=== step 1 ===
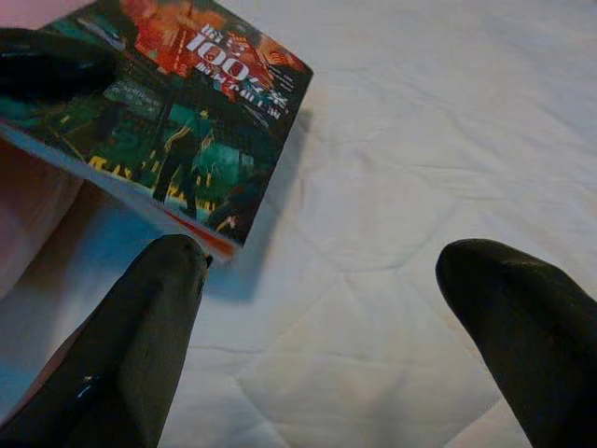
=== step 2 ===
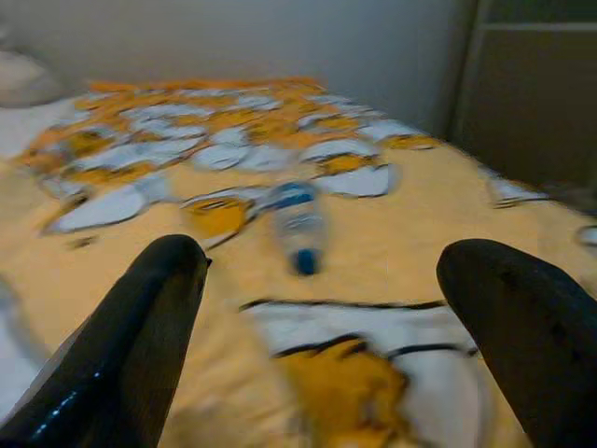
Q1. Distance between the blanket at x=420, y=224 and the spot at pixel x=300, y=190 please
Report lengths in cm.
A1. Close to 14.9 centimeters.

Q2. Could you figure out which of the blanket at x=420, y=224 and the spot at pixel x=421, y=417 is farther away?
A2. The farther one is the blanket at x=420, y=224.

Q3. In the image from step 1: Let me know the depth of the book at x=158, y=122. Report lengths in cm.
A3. 20.3 centimeters or so.

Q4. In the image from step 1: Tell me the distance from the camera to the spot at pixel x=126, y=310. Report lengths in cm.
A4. The spot at pixel x=126, y=310 sits about 6.5 centimeters away.

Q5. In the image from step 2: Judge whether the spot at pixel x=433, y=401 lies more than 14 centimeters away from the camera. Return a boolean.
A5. True

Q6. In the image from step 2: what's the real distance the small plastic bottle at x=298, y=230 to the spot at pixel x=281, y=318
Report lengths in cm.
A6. About 11.4 centimeters, straight-line.

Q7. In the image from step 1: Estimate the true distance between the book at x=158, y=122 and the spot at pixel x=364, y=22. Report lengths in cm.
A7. It's about 40.8 centimeters.

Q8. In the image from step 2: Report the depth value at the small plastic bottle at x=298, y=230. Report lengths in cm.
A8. About 41.7 centimeters.

